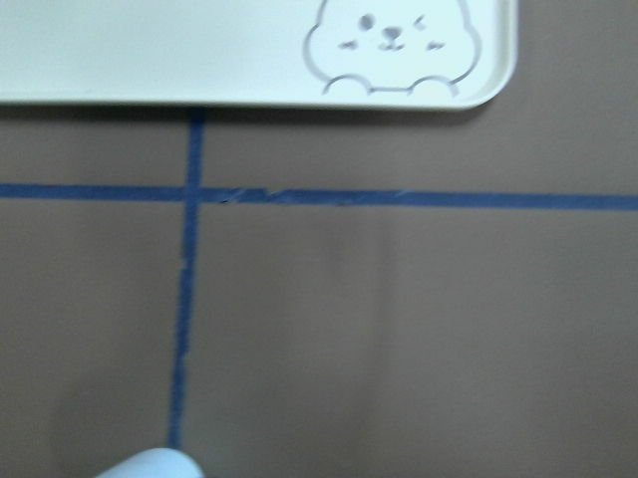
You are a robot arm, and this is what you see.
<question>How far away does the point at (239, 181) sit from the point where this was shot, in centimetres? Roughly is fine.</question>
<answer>30 cm</answer>
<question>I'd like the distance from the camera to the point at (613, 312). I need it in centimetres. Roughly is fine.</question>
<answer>29 cm</answer>
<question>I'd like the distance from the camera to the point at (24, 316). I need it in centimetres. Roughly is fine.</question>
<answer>29 cm</answer>
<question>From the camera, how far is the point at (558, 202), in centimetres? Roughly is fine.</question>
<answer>29 cm</answer>
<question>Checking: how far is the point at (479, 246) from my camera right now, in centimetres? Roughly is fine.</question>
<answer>29 cm</answer>
